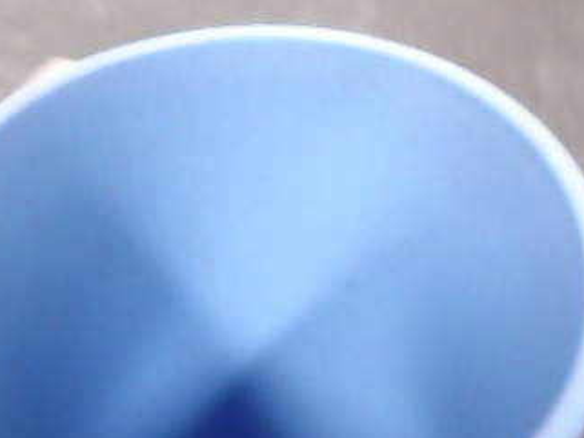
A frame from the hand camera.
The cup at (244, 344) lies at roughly 14.8 cm from the camera.
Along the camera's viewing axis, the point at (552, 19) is 50.4 cm out.
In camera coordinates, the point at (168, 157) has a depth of 12.5 cm.
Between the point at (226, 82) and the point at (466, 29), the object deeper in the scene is the point at (466, 29).
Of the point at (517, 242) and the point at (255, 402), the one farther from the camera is the point at (255, 402).
